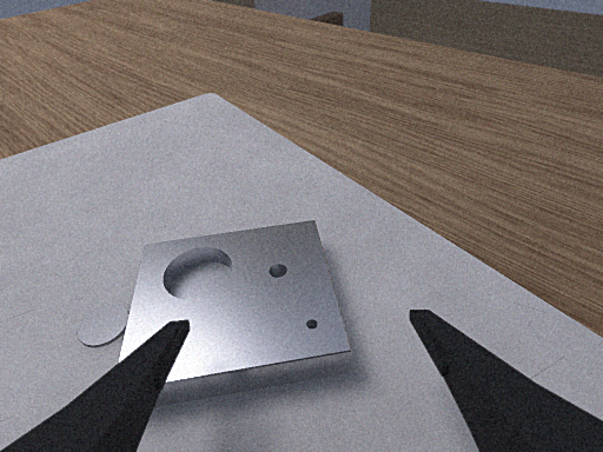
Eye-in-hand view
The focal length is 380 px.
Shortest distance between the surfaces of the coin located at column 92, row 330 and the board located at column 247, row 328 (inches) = 0.3
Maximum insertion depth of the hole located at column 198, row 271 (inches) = 0.4
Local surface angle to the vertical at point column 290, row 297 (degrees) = 90
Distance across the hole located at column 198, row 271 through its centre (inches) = 1.3
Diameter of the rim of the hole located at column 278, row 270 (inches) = 0.3
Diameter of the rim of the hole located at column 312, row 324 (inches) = 0.2
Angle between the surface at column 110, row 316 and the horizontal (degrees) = 0
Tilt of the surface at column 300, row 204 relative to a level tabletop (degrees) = 0
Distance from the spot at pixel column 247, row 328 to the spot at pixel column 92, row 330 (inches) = 3.2
